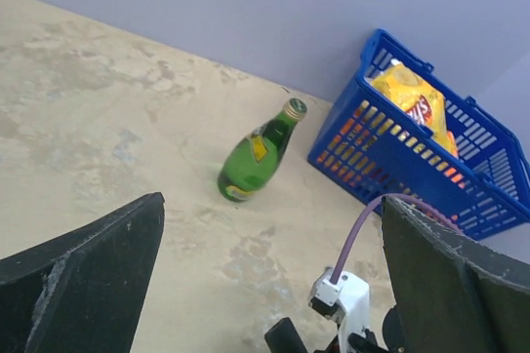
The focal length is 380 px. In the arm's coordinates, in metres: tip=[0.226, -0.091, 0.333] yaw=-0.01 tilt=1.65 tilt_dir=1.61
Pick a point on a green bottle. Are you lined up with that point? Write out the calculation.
Green bottle: pixel (252, 163)
Where the gripper would land, going straight down: below the picture
Offset right in the picture ≈ 0.090 m
Offset up in the picture ≈ 0.260 m
Picture right, in the arm's axes = (cos(yaw), sin(yaw)) = (cos(-0.01), sin(-0.01)) = (1.000, -0.010)
Picture up, in the arm's axes = (-sin(yaw), cos(yaw)) = (0.010, 1.000)
Move = offset right × picture right + offset up × picture up = 0.090 × (1.000, -0.010) + 0.260 × (0.010, 1.000) = (0.093, 0.259) m
Goal = tip + move = (0.226, -0.091) + (0.093, 0.259) = (0.319, 0.168) m
Distance to move = √(0.093² + 0.259²) = 0.275 m
Lined up (within 0.02 m)? 0.275 ≥ 0.02, so no
